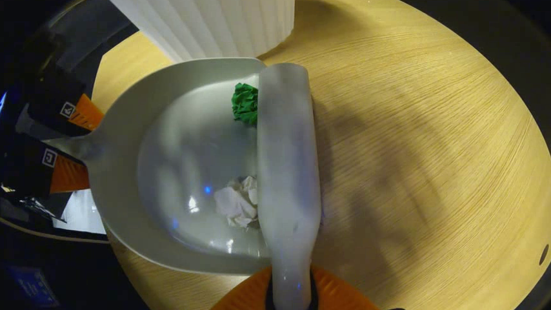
Operator: How far is it from the point at column 363, row 262 over to the point at column 293, row 265 (centimetres)?
Robot: Around 10.2 centimetres, point to point.
Operator: If I'm looking through this camera, how far away is the point at column 319, row 102 (centimetres)?
Robot: The camera is 20.2 centimetres from the point at column 319, row 102.
Operator: Which one's nearer, the point at column 179, row 294 or the point at column 304, row 270?
Robot: Looks like the point at column 304, row 270.
Operator: What's the depth of the point at column 363, row 262 in this frame (centimetres)?
Robot: Depth: 15.4 centimetres.
Operator: Given 20 centimetres, is the point at column 293, row 265 nearer the camera than that? (Y/N)
Robot: Y
Operator: Is it more than 30 centimetres from the camera to the point at column 325, row 251? (Y/N)
Robot: N
Operator: Depth to the point at column 447, row 148, please. [centimetres]
Robot: The camera is 16.4 centimetres from the point at column 447, row 148.
Operator: The point at column 447, row 148 from the point at column 319, row 102, distance (centimetres)?
Robot: I'd say 15.1 centimetres.
